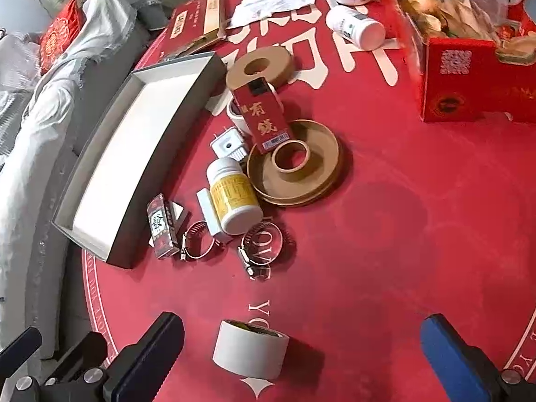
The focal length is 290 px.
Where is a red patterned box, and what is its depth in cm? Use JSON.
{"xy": [461, 79], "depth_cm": 17.0}
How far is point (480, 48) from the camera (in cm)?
13.7
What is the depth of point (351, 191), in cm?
22.8
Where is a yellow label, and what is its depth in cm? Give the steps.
Pixel: (232, 192)
Endpoints: (213, 202), (251, 186)
Size in the image = sqrt((251 - 213)^2 + (202 - 186)^2) = 41 px
Physical size ≈ 3.3 cm
Distance from the camera = focal length * physical size / size in the image = 290 * 3.3 / 41 = 23.3 cm
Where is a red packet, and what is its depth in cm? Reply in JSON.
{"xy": [260, 108], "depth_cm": 23.6}
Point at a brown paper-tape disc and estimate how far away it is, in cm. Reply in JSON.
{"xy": [270, 62], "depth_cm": 29.0}
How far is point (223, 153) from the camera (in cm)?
26.0
